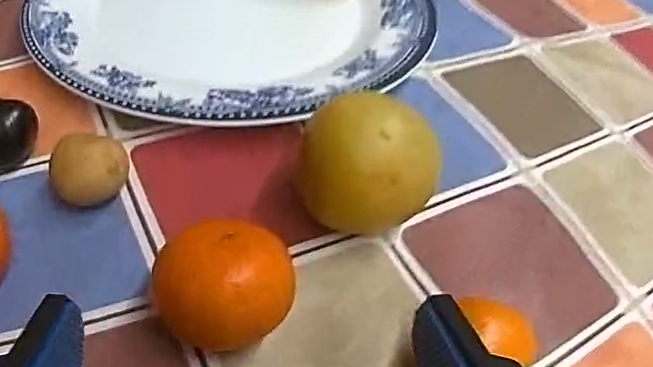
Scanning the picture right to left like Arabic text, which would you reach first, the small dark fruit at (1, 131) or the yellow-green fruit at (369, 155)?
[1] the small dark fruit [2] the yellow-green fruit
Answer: [2] the yellow-green fruit
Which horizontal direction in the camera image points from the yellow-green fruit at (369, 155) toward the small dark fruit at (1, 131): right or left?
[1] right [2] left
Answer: [2] left
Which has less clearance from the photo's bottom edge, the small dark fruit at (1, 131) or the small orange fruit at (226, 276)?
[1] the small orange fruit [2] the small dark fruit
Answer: [1] the small orange fruit
